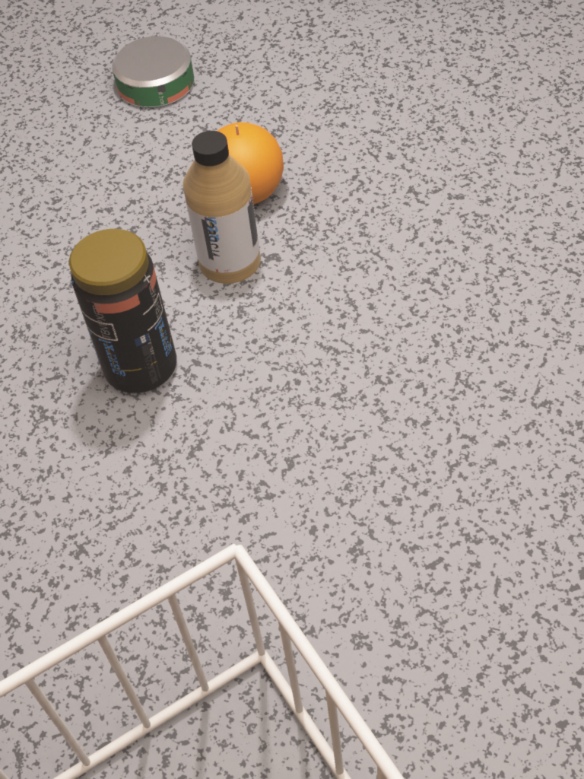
hey which is further back, pixel [152, 332] or the can near [153, 71]
can near [153, 71]
Tell me the distance from the viewpoint to the jar near [123, 310]. Use cm. Just the number.
84.4
Can you tell me which is farther away, pixel [128, 743] or the bottle near [221, 211]?
bottle near [221, 211]
What is the depth value of pixel [324, 386]? Use cm. Just the number.
92.7
camera-to-pixel [135, 200] minus camera-to-pixel [99, 756]? Use cm. Just the number.
33.8
